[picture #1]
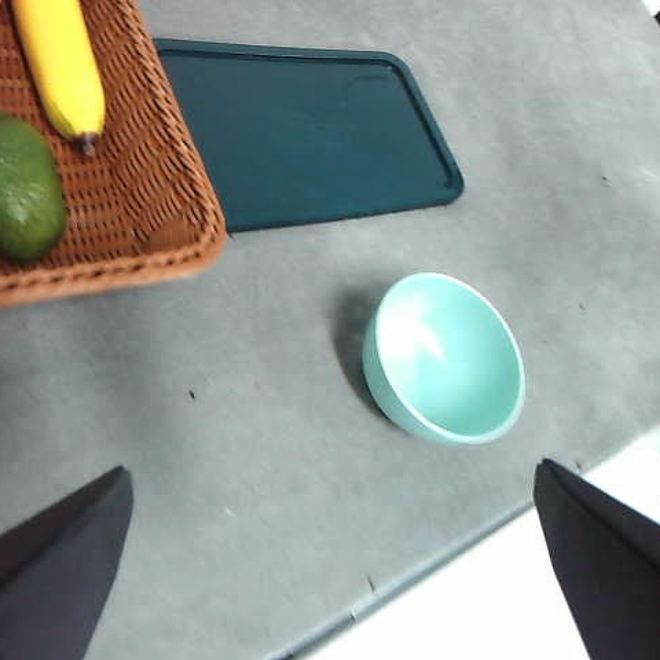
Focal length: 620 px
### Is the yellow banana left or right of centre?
left

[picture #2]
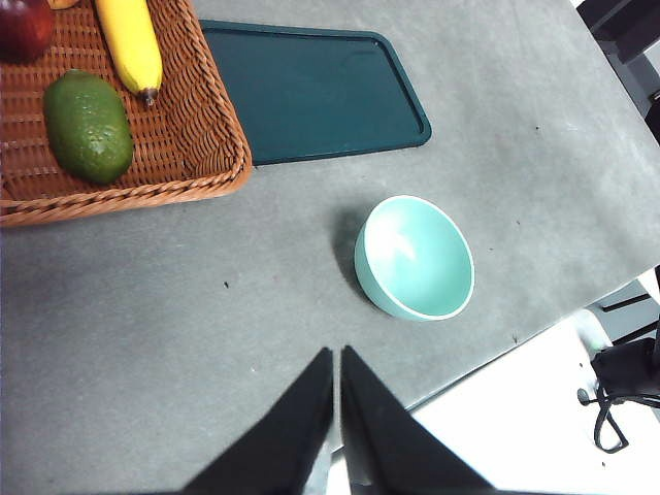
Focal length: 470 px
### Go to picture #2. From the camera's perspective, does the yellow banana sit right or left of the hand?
left

